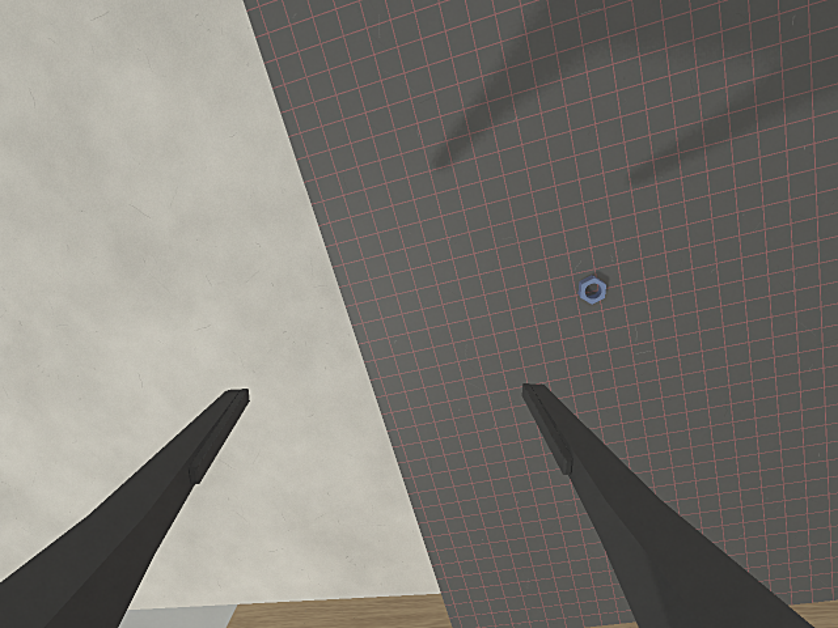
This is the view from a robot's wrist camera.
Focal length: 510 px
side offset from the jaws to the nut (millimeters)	112 to the right
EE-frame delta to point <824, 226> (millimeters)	220 to the right, 36 up, 106 forward
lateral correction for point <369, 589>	left
